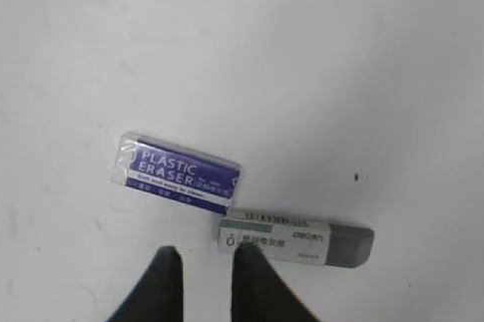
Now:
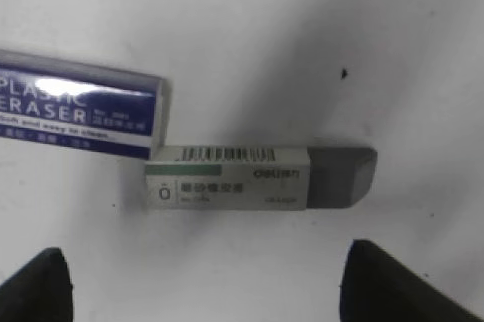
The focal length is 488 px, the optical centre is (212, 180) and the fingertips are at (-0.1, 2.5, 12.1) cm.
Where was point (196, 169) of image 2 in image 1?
[255, 226]
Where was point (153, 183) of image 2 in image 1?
[224, 233]
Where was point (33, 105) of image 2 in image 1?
[161, 170]
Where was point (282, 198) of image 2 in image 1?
[309, 255]
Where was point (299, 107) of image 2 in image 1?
[326, 195]
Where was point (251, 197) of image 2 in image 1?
[289, 251]
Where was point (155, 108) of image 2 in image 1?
[237, 181]
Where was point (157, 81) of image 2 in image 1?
[239, 166]
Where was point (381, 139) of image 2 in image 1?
[378, 225]
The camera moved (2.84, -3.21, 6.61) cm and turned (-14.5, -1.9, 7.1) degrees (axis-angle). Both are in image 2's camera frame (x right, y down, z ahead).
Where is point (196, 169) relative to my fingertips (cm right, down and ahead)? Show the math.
In image 1: (255, 226)
Lens distortion: small
Without the rotation = (255, 226) rotated by (14.5, 1.9, -7.1) degrees = (270, 95)
Shift in x = 270 - 196 = 74 px
Pixels from centre = 270 - 212 = 58 px
Depth = (focal length * move right - pixels from centre * move ahead) / shift = (488 * 2.84 - 58 * 6.61) / 74 = (1385.92 - 383.38) / 74 = 1002.54 / 74 = 13.5 cm
Right of the camera = (x - centre x) * depth / focal length = (196 - 212) * 13.5 / 488 = -0.4 cm
Down from the camera = (y - centre y) * depth / focal length = (169 - 180) * 13.5 / 488 = -0.3 cm
From the fingertips = (right, down, depth) - fingertips = (-0.4, -0.3, 13.5) - (-0.1, 2.5, 12.1) = (-0.3, -2.8, 1.4) cm
Between the fingers? no
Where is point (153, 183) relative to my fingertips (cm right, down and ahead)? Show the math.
In image 1: (224, 233)
Lens distortion: small
Without the rotation = (224, 233) rotated by (14.5, 1.9, -7.1) degrees = (239, 106)
Shift in x = 239 - 153 = 86 px
Pixels from centre = 239 - 212 = 27 px
Depth = (focal length * move right - pixels from centre * move ahead) / shift = (488 * 2.84 - 27 * 6.61) / 86 = (1385.92 - 178.47) / 86 = 1207.45 / 86 = 14.0 cm
Right of the camera = (x - centre x) * depth / focal length = (153 - 212) * 14.0 / 488 = -1.7 cm
Down from the camera = (y - centre y) * depth / focal length = (183 - 180) * 14.0 / 488 = 0.1 cm
From the fingertips = (right, down, depth) - fingertips = (-1.7, 0.1, 14.0) - (-0.1, 2.5, 12.1) = (-1.6, -2.4, 1.9) cm
Between the fingers? no
